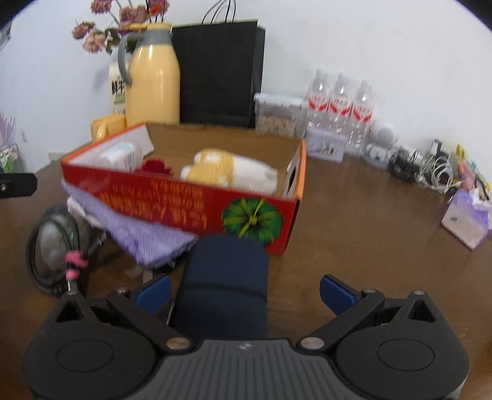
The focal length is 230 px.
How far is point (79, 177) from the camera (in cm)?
24.3
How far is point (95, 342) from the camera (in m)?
0.048
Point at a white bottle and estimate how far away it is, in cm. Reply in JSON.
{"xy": [357, 125], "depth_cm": 52.5}
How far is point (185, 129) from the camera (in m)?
0.411
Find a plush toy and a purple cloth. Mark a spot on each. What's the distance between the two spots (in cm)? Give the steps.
Plush toy: pixel (216, 167), depth ≈ 28.2 cm
Purple cloth: pixel (152, 243), depth ≈ 18.0 cm
Offset across the image ≈ 9.6 cm
Depth offset = 28.2 − 18.0 = 10.2 cm
Straight-line distance = √(offset across the image² + depth offset²) = √(9.6² + 10.2²) = 14.0 cm
